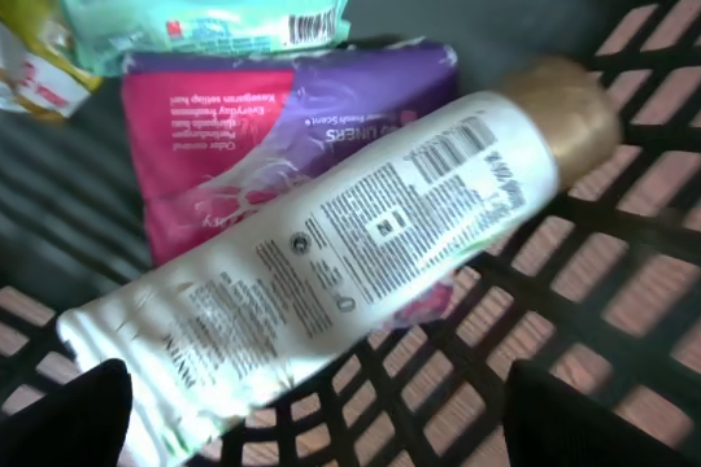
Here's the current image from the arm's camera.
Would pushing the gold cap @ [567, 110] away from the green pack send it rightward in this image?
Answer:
Yes
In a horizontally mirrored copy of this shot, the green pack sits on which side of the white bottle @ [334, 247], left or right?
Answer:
Right
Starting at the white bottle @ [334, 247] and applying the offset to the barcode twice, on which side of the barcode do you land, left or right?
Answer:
Right
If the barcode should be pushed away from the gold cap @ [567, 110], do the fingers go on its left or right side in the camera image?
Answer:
Right
